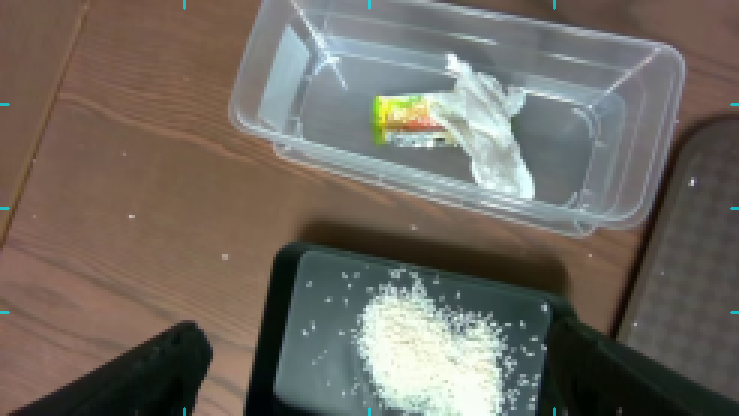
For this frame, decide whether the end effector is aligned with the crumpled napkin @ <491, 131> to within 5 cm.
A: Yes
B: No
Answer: B
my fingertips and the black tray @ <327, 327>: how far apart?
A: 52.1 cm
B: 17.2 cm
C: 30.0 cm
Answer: C
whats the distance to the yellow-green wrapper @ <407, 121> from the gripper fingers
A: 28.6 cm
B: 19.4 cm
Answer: A
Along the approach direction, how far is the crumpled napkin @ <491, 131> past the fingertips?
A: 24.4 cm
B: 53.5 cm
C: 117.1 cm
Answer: A
